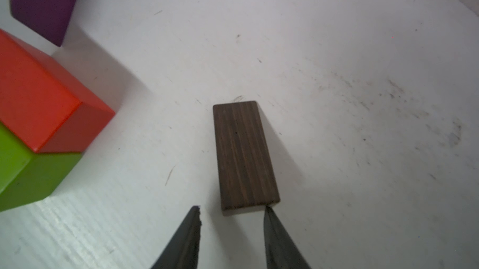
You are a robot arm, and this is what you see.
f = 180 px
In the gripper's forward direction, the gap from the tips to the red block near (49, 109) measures 0.012 metres.
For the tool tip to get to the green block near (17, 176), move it 0.093 metres to the left, 0.031 metres up and 0.005 metres back.
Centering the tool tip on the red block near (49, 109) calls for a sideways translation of 0.084 metres to the left.
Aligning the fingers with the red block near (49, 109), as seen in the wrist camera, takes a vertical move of 0.054 metres up.
